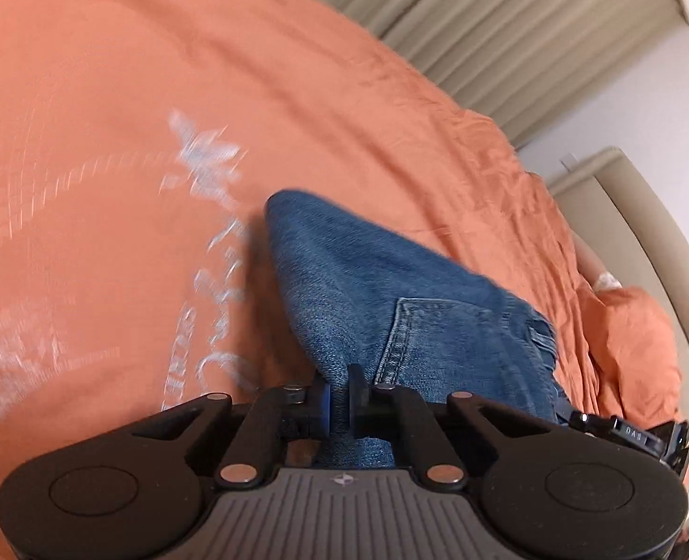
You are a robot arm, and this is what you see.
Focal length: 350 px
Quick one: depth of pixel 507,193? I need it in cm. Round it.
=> 78 centimeters
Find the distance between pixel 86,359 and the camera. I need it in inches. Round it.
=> 4 inches
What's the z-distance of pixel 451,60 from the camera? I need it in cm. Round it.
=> 136 centimeters
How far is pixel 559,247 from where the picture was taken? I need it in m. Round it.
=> 0.84 meters
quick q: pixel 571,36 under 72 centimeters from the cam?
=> no
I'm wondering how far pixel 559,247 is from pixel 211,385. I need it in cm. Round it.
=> 96 centimeters
